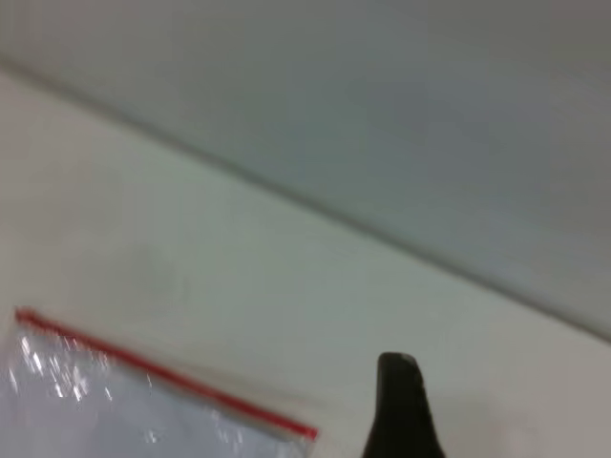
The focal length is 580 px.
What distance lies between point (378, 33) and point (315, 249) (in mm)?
274

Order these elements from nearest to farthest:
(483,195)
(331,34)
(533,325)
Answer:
1. (331,34)
2. (483,195)
3. (533,325)

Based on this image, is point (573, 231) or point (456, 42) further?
point (573, 231)

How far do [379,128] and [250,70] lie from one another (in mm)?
116

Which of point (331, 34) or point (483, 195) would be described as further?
point (483, 195)

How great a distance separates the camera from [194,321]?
0.586 meters

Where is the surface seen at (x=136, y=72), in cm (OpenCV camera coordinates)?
(-16.0, -15.7, 56.9)

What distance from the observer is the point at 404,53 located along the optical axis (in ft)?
1.249

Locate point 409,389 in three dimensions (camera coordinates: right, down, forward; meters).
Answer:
(0.020, 0.029, 0.107)

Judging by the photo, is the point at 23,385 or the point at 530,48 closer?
the point at 530,48

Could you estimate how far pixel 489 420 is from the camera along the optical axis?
54.3 cm

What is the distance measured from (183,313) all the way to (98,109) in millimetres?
266

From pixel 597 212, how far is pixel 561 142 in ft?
0.262

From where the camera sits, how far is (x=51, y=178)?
0.645m

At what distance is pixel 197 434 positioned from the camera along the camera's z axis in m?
0.549

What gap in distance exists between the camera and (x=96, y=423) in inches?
21.93

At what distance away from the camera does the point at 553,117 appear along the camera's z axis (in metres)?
0.370

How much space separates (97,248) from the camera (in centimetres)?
61.6

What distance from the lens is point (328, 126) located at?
49.2cm

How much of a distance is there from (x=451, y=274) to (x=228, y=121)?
271 millimetres

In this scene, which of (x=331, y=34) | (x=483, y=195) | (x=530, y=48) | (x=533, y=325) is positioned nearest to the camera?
(x=530, y=48)

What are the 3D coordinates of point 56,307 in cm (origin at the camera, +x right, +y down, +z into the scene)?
(-24.8, 7.5, 59.7)
